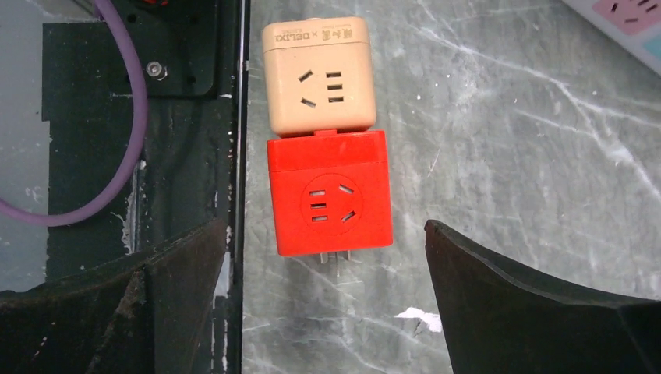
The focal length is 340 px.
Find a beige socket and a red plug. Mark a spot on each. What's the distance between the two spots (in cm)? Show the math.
Beige socket: pixel (317, 52), depth ~ 17.2 cm
Red plug: pixel (329, 165), depth ~ 16.5 cm
Offset across the image ~ 5.8 cm
Depth offset = 17.2 - 16.5 = 0.7 cm
Total distance = sqrt(offset across the image**2 + depth offset**2) = sqrt(5.8**2 + 0.7**2) = 5.8 cm
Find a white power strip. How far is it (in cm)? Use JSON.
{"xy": [627, 19], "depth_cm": 21.6}
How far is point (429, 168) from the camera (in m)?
0.232
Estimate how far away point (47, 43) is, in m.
0.223
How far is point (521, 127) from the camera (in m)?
0.235
